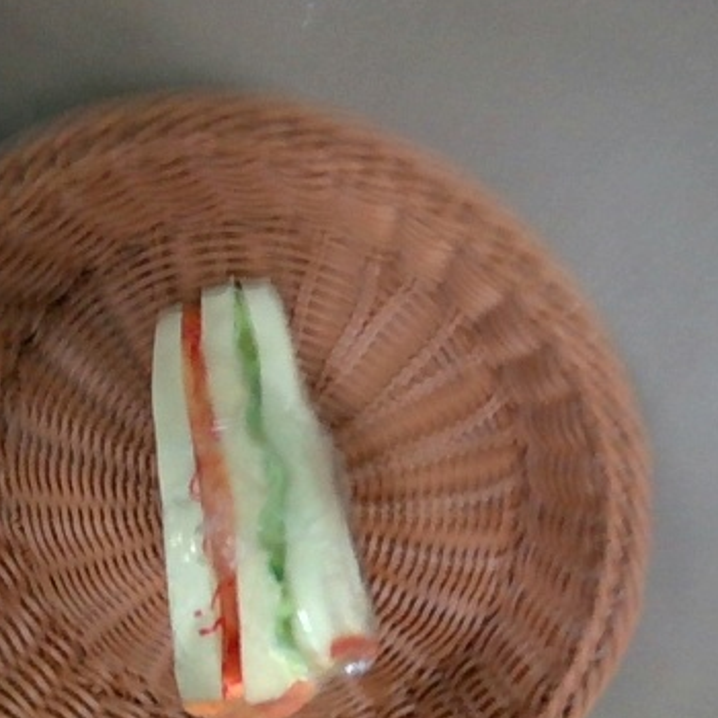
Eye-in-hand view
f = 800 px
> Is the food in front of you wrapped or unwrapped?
It is wrapped in clear plastic.
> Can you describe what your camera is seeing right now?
I'm looking down at a round, brown woven basket on a plain grey surface. Inside it is a sandwich in clear wrapping, with pale bread and layers of red and green filling. The image is a little blurry.
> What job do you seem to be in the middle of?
I seem to be either putting a sandwich into a basket or picking it up from there.
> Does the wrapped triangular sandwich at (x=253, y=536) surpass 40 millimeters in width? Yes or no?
Yes
